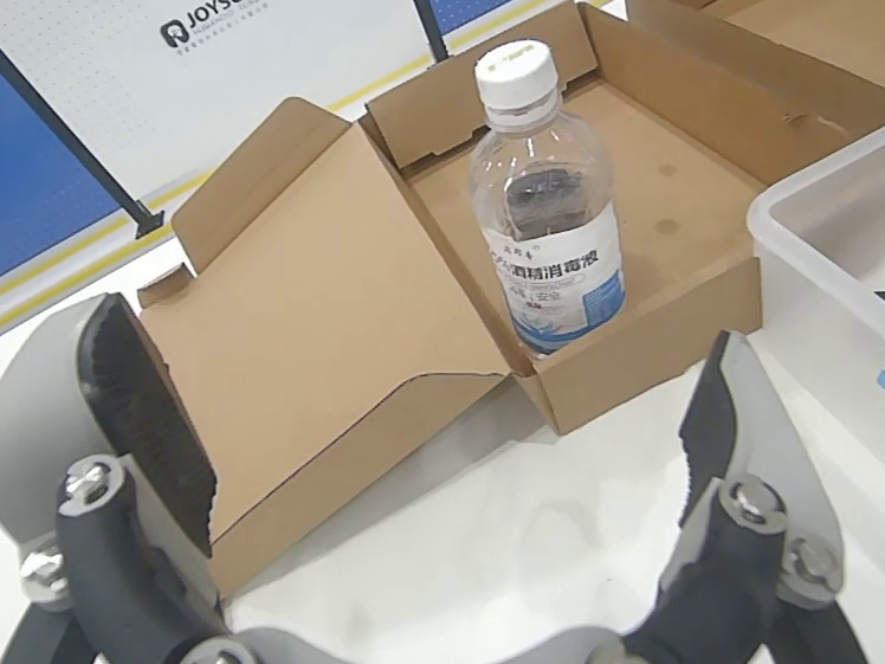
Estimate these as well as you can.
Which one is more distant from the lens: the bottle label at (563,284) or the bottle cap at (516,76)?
the bottle label
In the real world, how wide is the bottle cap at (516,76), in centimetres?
approximately 3.0 cm
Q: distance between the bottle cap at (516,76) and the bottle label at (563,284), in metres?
approximately 0.101 m
